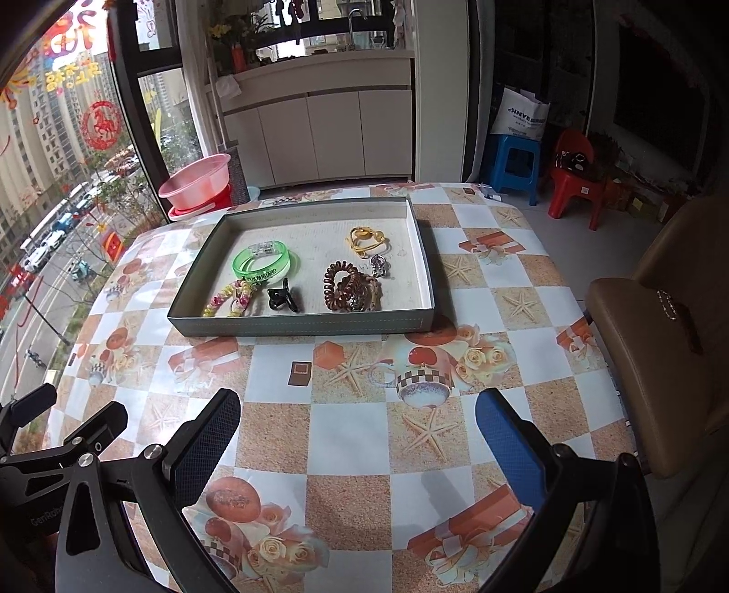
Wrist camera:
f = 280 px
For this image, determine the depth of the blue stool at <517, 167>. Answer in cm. 137 cm
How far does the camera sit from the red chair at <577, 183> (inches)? 45 in
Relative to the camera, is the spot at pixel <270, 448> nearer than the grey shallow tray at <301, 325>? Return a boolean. True
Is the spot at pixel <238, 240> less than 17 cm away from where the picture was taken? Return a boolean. False
